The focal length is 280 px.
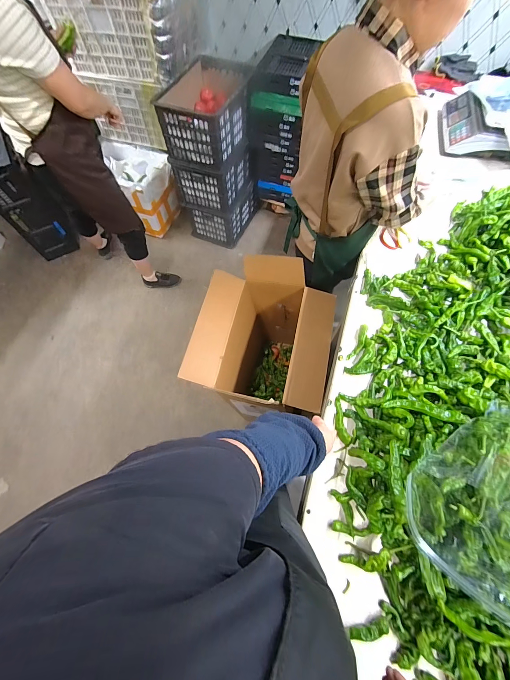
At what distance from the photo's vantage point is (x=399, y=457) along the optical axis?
0.57 meters

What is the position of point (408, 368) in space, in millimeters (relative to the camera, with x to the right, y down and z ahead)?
(391, 72, 724)

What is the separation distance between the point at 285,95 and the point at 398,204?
1.16 metres

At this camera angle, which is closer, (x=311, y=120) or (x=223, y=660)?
(x=223, y=660)

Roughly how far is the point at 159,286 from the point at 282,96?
1.23 m

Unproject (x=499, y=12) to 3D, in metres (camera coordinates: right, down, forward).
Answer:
(1.089, -1.460, 1.265)

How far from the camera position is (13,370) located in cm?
164.3

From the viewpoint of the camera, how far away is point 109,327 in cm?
174.7

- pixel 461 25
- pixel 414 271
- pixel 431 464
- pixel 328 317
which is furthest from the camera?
pixel 461 25

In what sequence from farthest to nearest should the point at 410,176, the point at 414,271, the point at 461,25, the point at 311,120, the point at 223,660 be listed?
1. the point at 461,25
2. the point at 414,271
3. the point at 311,120
4. the point at 410,176
5. the point at 223,660

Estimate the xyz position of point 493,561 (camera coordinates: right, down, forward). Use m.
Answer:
(0.401, 0.374, 0.478)

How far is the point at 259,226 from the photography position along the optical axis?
81.13 inches

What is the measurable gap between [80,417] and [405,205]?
172.2 cm

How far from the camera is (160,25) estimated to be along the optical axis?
1280mm

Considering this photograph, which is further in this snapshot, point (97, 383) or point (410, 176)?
point (97, 383)

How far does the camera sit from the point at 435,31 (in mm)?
523

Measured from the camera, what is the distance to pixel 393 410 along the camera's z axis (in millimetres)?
628

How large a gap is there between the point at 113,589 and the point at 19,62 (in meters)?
1.31

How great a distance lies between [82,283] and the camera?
1883mm

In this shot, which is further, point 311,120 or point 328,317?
point 328,317

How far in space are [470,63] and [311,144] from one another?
1.43 metres

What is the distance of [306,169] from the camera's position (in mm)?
766

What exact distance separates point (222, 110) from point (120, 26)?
0.65 metres
